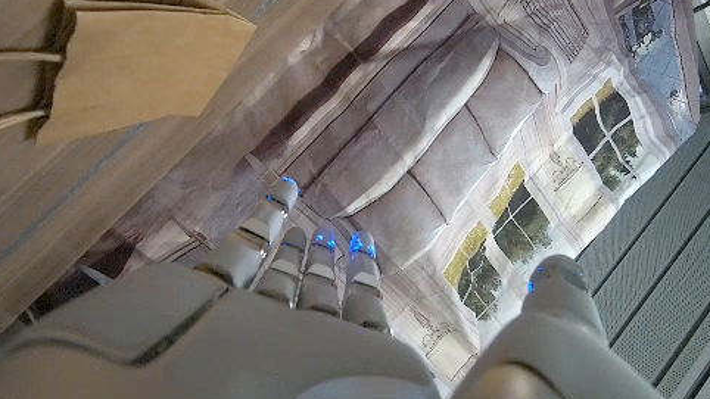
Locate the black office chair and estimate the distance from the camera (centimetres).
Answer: The camera can't see the black office chair from here.
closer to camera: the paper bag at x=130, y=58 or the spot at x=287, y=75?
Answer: Going with the paper bag at x=130, y=58.
